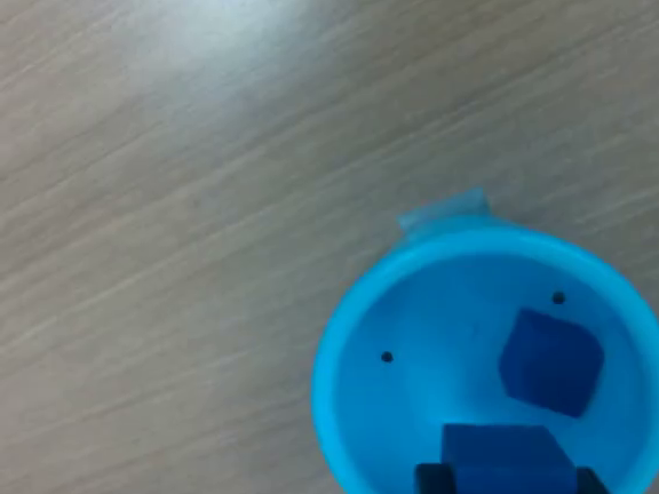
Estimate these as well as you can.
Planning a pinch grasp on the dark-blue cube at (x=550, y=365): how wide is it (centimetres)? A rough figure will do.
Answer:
Approx. 3cm.
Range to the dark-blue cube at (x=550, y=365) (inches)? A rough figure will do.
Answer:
Approx. 9in.
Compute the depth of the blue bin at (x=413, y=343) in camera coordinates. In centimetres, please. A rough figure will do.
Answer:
Approx. 26cm.
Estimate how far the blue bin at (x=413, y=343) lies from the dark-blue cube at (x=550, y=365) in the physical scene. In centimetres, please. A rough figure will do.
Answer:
Approx. 5cm.
